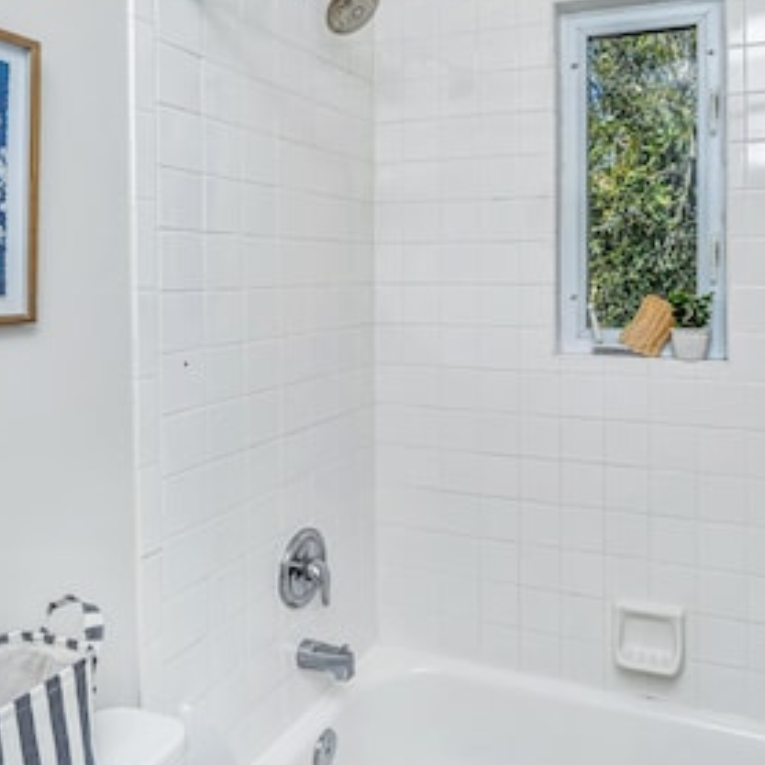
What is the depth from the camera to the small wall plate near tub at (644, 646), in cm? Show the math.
Edges: (649, 605), (649, 677)
Physical span across the line of sight ~ 17.6 cm
Span in pixels = 677 - 605 = 72 px
Focal length ~ 740 px
Distance from the camera = focal length * physical span / span in pixels = 740 * 17.6 / 72 = 180.9 cm
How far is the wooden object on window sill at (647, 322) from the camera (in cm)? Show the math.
Edges: (668, 300), (634, 354)
Physical span across the line of sight ~ 15.8 cm
Span in pixels = sqrt((668 - 634)**2 + (354 - 300)**2) = 64 px
Distance from the camera = focal length * physical span / span in pixels = 740 * 15.8 / 64 = 182.7 cm
